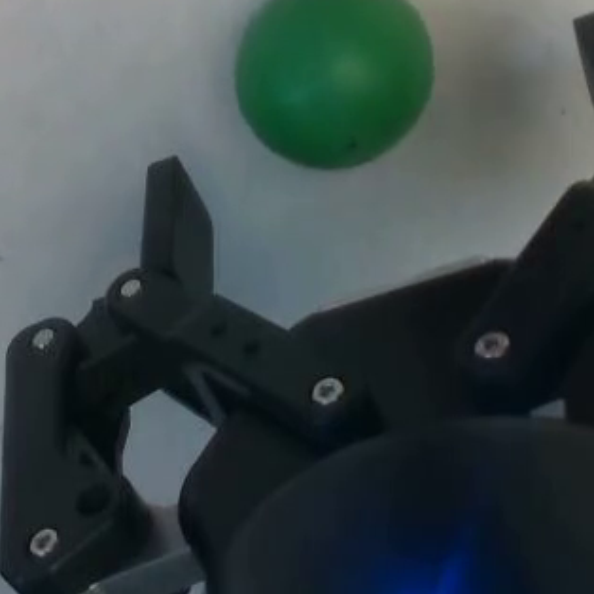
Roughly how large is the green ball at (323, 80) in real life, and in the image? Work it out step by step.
Actual size ≈ 4.3 cm
Opposite edges: (262, 141), (404, 0)
Apparent size = √((404 - 262)² + (141 - 0)²) = 200 px
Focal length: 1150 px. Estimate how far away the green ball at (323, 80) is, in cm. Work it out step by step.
Depth = focal length × actual size / apparent size = 1150 × 4.3 / 200 = 24.7 cm
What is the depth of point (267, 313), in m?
0.334
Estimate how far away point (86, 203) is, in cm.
30.8
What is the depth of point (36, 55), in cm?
28.0
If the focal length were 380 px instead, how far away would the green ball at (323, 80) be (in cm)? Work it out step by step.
Depth = focal length × actual size / apparent size = 380 × 4.3 / 200 = 8.2 cm
